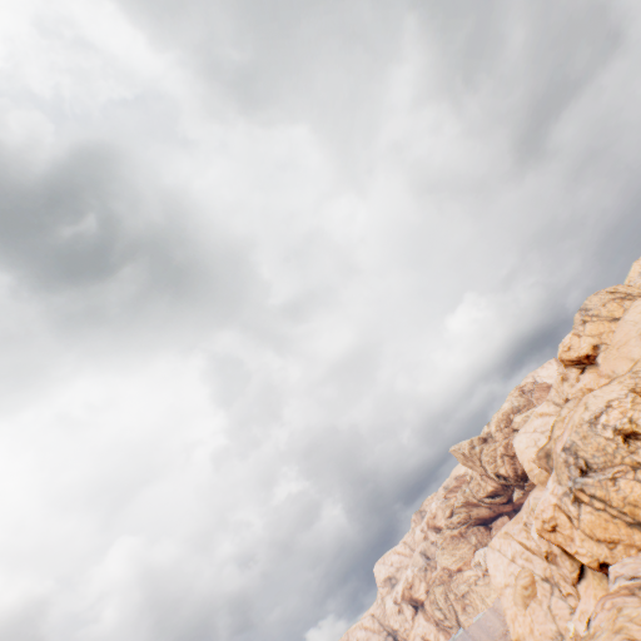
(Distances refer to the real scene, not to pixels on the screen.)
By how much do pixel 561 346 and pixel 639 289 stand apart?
47.5ft

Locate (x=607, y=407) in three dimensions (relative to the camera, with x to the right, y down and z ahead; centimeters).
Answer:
(3303, 1000, 4578)

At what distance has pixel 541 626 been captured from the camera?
60.9 meters

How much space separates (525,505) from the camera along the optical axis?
69.0 metres

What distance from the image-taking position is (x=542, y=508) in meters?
50.4

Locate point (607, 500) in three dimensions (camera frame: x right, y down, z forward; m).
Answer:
(31.15, 19.37, 42.97)

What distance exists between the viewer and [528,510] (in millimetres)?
62871

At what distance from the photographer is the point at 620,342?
54990mm

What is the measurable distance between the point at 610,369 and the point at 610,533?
2260 cm

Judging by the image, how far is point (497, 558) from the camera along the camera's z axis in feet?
228

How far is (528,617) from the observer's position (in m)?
62.7

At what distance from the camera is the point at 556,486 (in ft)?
162

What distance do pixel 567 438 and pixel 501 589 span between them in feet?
122

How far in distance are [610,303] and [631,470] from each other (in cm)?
3331

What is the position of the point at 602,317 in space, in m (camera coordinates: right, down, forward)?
(45.91, -0.36, 65.06)

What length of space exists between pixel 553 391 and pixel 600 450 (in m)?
32.1

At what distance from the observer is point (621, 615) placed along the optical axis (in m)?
24.9

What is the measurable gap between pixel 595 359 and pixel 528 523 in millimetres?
28047
